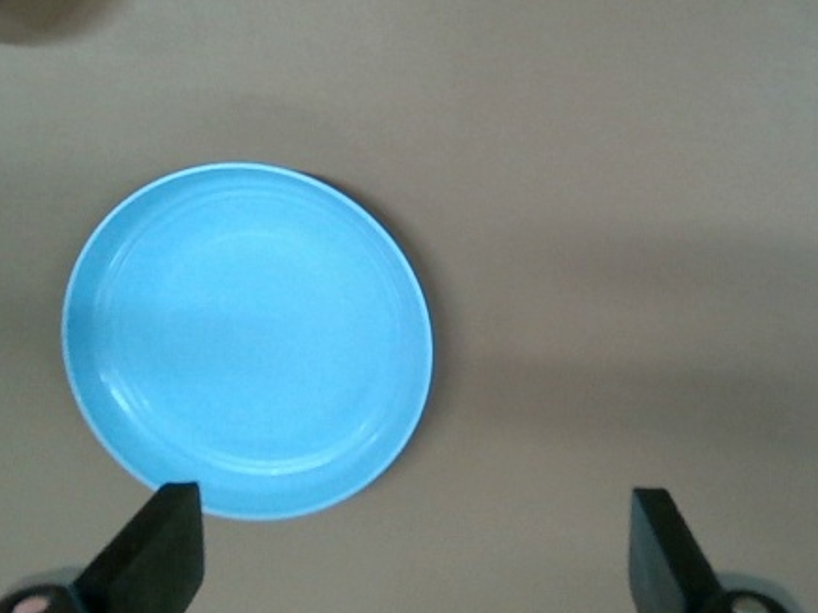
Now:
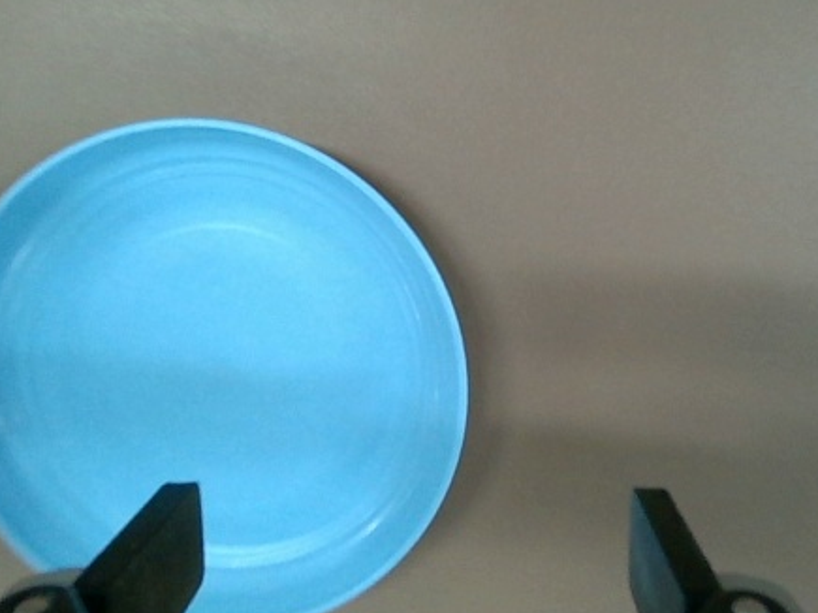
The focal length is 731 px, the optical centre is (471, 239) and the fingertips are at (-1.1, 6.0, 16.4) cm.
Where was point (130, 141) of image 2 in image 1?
[186, 180]
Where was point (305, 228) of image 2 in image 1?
[314, 234]
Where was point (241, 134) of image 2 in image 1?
[263, 171]
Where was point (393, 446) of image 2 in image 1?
[384, 385]
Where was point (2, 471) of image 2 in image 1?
[108, 408]
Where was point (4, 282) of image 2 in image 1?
[103, 279]
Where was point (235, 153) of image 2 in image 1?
[262, 183]
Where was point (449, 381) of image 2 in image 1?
[420, 339]
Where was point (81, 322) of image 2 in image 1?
[158, 304]
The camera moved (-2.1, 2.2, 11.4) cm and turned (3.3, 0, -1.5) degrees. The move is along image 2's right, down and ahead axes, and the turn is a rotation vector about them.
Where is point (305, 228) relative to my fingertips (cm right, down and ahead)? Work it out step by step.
In image 1: (314, 234)
Lens distortion: small
Corrected for the turn = (314, 234) rotated by (-3.3, 0, 1.5) degrees = (313, 272)
Shift in y = 272 − 228 = 44 px
Pixels from centre = 272 − 239 = 33 px
Depth = (focal length × move down − pixels from centre × move ahead) / shift = (731 × 2.2 − 33 × 11.4) / 44 = (1608.2 − 376.2) / 44 = 1232 / 44 = 28.0 cm
Right of the camera = (x − centre x) × depth / focal length = (305 − 471) × 28.0 / 731 = -6.4 cm
Down from the camera = (y − centre y) × depth / focal length = (228 − 239) × 28.0 / 731 = -0.4 cm
Offset = (right, down, depth) − fingertips = (-6.4, -0.4, 28.0) − (-1.1, 6.0, 16.4) = (-5.3, -6.4, 11.6) cm
Would the fingertips close on that exact spot? no
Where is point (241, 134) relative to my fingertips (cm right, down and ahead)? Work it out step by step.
In image 1: (263, 171)
Lens distortion: small
Corrected for the turn = (263, 171) rotated by (-3.3, 0, 1.5) degrees = (265, 208)
Shift in y = 208 − 134 = 74 px
Pixels from centre = 208 − 239 = -31 px
Depth = (focal length × move down − pixels from centre × move ahead) / shift = (731 × 2.2 − (-31) × 11.4) / 74 = (1608.2 − (-353.4)) / 74 = 1961.6 / 74 = 26.5 cm
Right of the camera = (x − centre x) × depth / focal length = (241 − 471) × 26.5 / 731 = -8.3 cm
Down from the camera = (y − centre y) × depth / focal length = (134 − 239) × 26.5 / 731 = -3.8 cm
Offset = (right, down, depth) − fingertips = (-8.3, -3.8, 26.5) − (-1.1, 6.0, 16.4) = (-7.2, -9.8, 10.1) cm
Would the fingertips close on that exact spot? no
